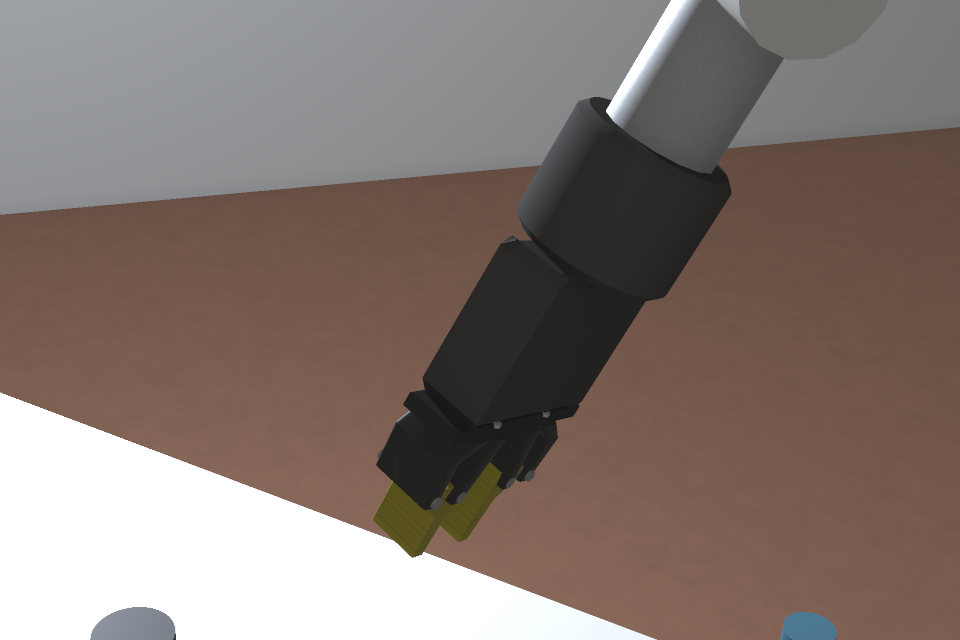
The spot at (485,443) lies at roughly 50 cm from the camera.
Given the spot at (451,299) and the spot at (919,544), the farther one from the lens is the spot at (451,299).
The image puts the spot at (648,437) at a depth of 284 cm.
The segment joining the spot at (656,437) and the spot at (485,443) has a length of 238 cm.
